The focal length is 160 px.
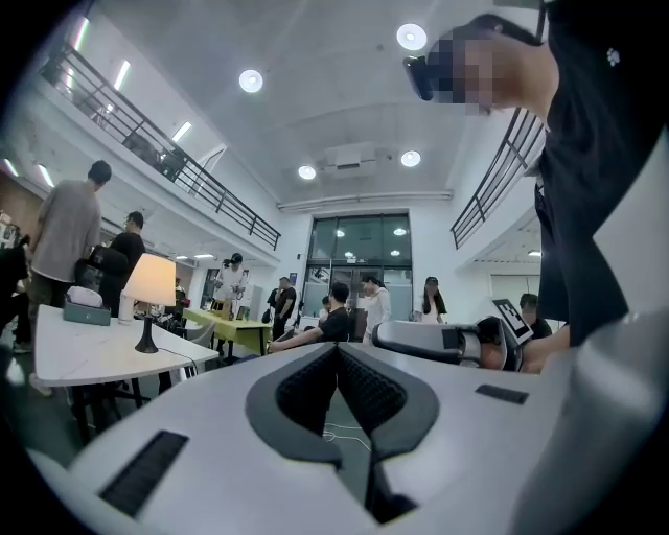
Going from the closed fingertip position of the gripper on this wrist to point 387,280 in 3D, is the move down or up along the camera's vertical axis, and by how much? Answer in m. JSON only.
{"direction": "down", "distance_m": 0.337}

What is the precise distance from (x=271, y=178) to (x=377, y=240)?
4.264 metres

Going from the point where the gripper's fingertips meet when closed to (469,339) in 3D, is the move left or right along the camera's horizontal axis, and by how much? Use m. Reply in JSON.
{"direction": "right", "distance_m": 0.120}

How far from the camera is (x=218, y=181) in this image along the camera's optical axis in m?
3.230

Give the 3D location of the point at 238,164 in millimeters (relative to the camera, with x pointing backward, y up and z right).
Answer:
(-3756, 3036, -2840)

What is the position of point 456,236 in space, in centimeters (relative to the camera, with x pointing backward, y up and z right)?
(-401.2, 92.3, 357.8)

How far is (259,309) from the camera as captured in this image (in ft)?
16.702

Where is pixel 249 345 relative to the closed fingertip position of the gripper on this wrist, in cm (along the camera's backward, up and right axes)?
(-174.6, -99.3, -116.6)

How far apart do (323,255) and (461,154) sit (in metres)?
5.119

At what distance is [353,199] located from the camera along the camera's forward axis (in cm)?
503.6

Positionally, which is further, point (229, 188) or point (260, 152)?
point (260, 152)

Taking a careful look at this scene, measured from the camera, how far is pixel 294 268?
5263mm

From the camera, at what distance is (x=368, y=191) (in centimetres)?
508.1

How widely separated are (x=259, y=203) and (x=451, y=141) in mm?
5986

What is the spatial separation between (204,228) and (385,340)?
404.7 cm

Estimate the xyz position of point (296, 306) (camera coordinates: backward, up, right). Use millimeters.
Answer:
(-4750, -1210, -1214)

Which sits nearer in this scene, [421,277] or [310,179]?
[421,277]

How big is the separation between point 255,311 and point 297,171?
16.503ft

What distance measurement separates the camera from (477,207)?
109.90 inches

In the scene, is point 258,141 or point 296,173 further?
point 296,173

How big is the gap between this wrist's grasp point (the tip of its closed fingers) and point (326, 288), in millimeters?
4952

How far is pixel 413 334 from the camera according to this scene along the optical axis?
0.125 metres

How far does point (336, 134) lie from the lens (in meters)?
3.700

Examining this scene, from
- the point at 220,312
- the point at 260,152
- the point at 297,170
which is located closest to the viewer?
the point at 220,312

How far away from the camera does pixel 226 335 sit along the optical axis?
1.368 meters

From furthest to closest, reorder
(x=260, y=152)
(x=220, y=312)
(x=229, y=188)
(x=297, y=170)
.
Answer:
(x=297, y=170), (x=260, y=152), (x=229, y=188), (x=220, y=312)

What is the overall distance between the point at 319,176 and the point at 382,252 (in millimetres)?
3281
